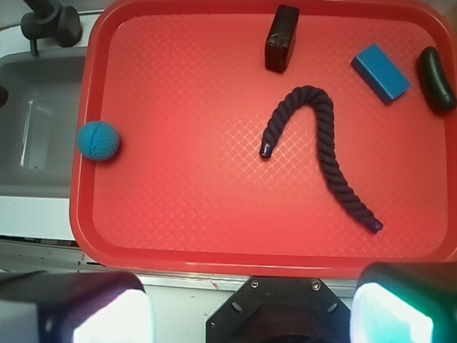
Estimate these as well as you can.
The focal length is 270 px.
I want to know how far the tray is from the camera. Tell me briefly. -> The camera is 0.29 m from the tray.
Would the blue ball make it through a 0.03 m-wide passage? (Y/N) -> N
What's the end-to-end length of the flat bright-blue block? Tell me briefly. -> 0.06 m end to end.
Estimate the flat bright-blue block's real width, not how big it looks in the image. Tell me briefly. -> Probably around 0.03 m.
